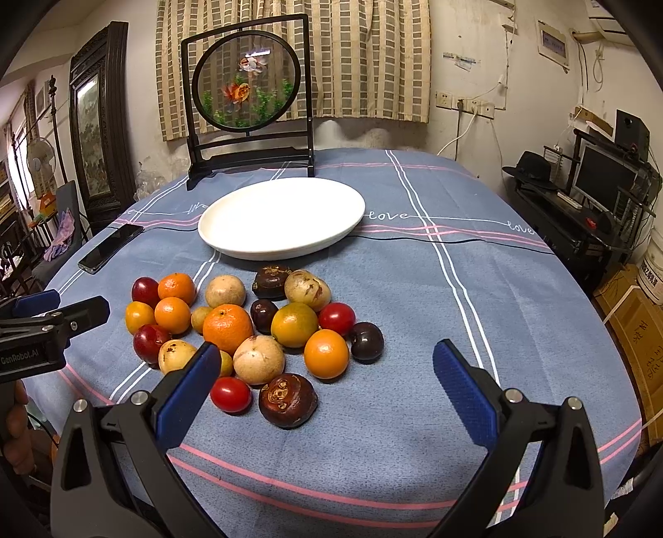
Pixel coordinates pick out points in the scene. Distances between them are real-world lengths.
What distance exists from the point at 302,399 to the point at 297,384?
0.041 ft

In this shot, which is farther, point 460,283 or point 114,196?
point 114,196

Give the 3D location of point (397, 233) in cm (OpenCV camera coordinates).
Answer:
(9.9, -5.2, 35.2)

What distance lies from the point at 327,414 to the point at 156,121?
5.785 ft

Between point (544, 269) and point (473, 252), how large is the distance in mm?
125

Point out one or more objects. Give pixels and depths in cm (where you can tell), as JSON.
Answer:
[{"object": "empty white plate", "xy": [281, 217], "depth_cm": 40.2}, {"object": "computer desk", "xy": [588, 206]}, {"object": "black phone", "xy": [110, 248], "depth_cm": 36.3}, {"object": "framed goldfish screen", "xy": [248, 99], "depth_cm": 53.6}]

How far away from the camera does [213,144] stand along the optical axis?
606 mm

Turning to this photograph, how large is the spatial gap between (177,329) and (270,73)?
62.7 centimetres

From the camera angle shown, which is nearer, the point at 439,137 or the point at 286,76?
the point at 286,76

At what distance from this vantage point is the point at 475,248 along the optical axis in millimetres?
314

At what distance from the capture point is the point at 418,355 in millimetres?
199

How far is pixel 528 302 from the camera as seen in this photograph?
230 mm

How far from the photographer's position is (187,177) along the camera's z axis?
65.9cm

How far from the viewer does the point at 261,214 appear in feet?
1.36

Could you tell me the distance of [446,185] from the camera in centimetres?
49.7

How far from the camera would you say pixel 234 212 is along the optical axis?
0.42 m

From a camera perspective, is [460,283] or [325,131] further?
[325,131]

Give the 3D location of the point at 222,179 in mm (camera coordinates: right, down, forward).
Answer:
(-278, -238, 599)
